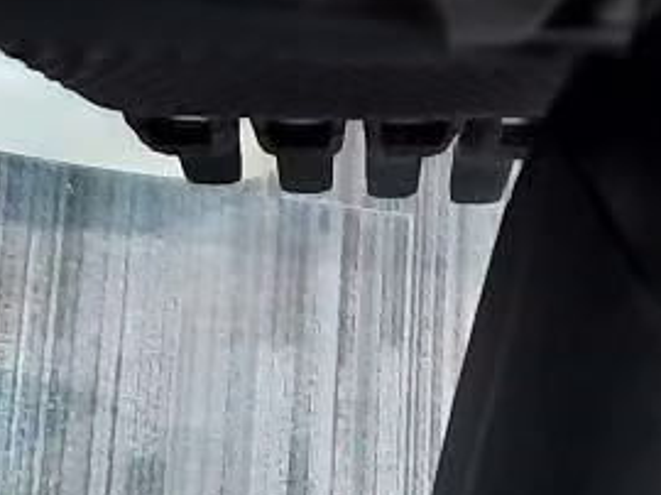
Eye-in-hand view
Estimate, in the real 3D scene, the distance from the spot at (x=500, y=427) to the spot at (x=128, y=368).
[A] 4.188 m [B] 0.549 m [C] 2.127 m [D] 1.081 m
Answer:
[B] 0.549 m
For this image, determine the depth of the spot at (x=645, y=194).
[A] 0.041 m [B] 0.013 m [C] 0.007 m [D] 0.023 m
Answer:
[A] 0.041 m
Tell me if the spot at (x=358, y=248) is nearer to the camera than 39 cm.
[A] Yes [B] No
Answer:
[B] No
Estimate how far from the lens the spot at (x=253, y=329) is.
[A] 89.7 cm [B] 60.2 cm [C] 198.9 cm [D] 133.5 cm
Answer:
[B] 60.2 cm
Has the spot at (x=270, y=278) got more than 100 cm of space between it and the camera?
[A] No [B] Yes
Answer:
[A] No
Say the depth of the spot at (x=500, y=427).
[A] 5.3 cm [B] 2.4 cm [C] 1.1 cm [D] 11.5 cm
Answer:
[A] 5.3 cm
